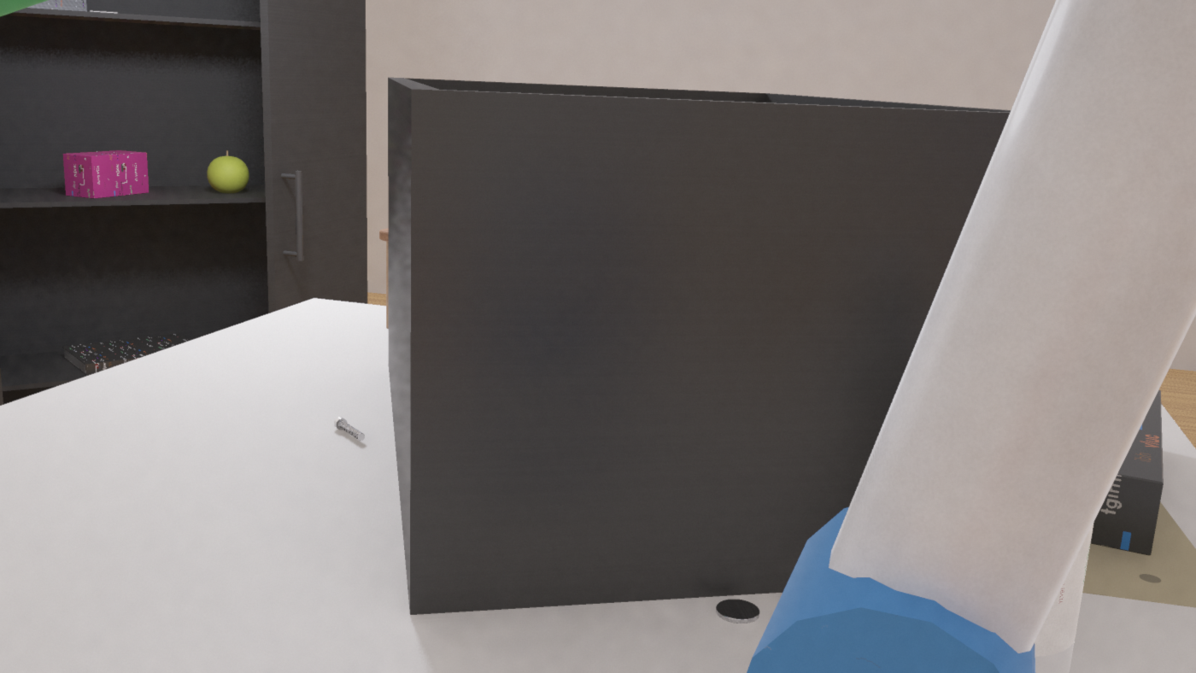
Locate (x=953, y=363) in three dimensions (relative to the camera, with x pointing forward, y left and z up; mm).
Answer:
(203, -66, -5)

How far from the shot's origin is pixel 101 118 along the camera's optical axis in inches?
79.23

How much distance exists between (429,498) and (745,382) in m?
0.144

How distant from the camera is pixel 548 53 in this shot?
3903mm

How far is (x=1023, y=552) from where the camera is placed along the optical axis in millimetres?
202

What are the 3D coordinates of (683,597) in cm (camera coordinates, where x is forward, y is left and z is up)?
(49.1, -3.9, -11.8)

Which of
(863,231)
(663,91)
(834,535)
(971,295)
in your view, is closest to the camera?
(971,295)

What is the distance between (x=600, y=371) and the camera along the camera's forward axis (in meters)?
0.457

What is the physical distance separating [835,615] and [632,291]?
0.258 metres

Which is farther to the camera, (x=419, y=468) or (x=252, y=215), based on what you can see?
(x=252, y=215)

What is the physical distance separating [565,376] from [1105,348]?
0.931 feet

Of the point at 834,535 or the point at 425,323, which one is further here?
the point at 425,323

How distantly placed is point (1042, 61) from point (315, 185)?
5.930ft

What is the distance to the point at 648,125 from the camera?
0.436 m

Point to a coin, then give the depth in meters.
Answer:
[737,611], 0.478 meters

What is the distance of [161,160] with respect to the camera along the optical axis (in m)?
2.083

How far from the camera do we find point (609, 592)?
0.482m

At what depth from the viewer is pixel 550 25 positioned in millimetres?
3879
